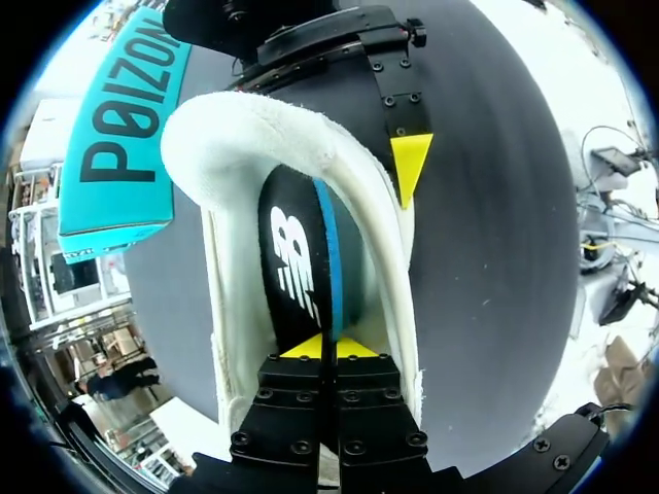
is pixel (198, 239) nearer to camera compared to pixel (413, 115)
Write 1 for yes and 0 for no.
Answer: 0
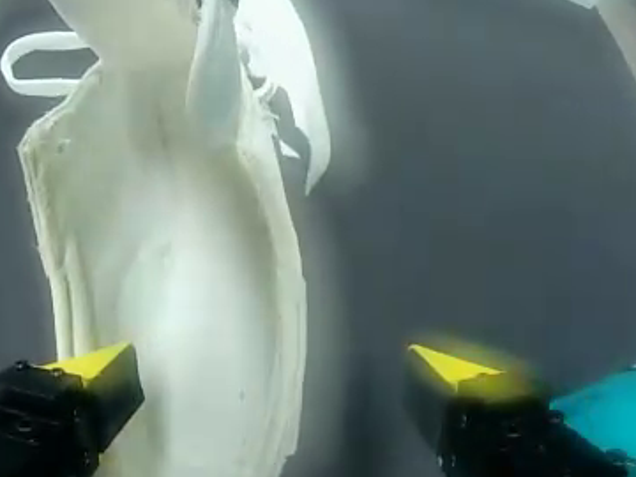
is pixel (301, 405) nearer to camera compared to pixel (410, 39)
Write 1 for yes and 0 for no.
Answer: 1
